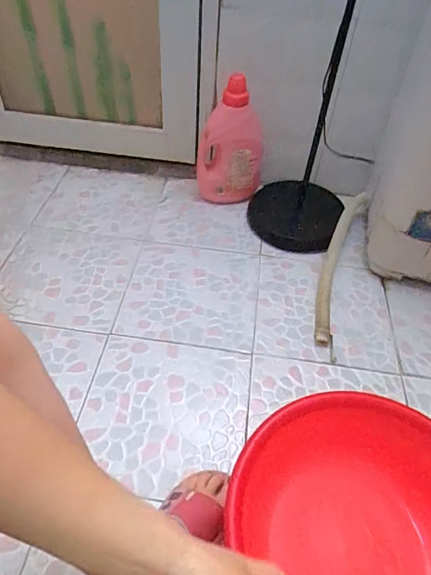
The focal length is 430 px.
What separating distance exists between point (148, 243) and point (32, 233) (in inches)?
11.22

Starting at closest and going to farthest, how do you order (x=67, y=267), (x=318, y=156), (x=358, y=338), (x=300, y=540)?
(x=300, y=540), (x=358, y=338), (x=67, y=267), (x=318, y=156)

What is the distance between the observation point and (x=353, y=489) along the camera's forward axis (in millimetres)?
620

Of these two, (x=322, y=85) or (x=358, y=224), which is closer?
(x=322, y=85)

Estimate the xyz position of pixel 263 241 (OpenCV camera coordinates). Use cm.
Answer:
(11.9, -11.6, 107.1)

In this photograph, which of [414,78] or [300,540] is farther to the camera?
[414,78]

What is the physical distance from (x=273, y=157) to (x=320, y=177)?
161mm

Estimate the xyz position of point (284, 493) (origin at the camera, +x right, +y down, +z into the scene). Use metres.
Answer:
(0.099, 0.296, 0.613)

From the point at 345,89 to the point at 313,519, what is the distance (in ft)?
2.759

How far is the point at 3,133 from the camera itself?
1.152m

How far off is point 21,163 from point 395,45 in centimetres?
95.4

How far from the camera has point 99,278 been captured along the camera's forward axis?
3.199ft

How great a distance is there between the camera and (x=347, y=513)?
612 millimetres

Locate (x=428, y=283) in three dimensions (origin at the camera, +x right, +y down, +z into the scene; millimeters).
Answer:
(482, -9, 966)

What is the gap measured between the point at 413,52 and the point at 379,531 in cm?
91.0

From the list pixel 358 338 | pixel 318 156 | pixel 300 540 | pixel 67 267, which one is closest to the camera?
pixel 300 540

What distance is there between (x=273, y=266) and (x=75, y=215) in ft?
1.681

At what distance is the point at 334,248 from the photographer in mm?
1040

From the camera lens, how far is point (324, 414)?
0.626 meters

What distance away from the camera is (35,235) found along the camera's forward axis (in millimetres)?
1038

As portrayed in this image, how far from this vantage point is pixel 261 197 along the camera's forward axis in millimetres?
1134

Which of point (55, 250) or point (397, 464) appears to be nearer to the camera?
point (397, 464)

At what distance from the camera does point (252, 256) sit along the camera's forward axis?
103.9 centimetres
